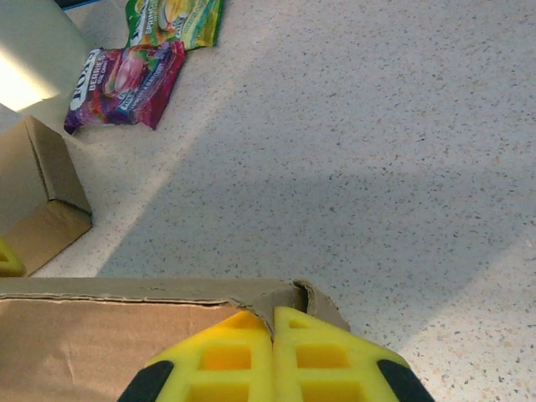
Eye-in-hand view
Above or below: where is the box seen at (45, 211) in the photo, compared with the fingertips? above
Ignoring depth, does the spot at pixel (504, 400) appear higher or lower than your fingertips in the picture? lower
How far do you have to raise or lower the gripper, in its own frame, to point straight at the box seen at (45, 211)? down by 85 millimetres
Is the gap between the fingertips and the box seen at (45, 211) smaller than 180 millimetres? no
